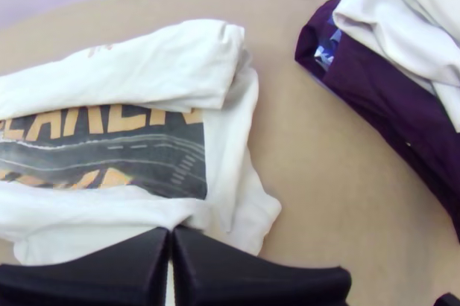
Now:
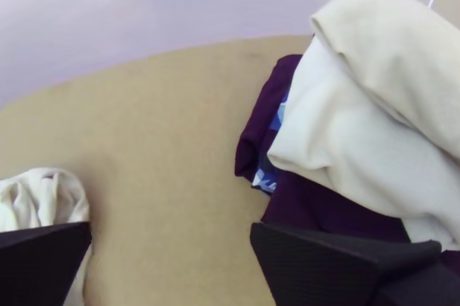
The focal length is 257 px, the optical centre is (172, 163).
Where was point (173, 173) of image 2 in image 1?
hidden
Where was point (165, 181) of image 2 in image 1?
hidden
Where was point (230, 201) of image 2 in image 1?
[289, 81]
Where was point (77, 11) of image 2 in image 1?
out of view
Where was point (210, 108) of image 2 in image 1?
[271, 19]
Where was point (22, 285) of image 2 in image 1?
on the gripper
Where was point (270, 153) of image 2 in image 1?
[336, 13]
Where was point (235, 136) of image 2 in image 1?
[292, 40]
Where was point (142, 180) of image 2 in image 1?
hidden
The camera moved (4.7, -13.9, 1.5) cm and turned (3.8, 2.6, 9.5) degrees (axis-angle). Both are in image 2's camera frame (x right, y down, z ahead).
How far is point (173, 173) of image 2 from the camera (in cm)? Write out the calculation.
In image 1: hidden, so can't triangulate
Depth ≈ 28.9 cm
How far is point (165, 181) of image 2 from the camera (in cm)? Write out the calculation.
In image 1: hidden, so can't triangulate
Depth ≈ 28.7 cm
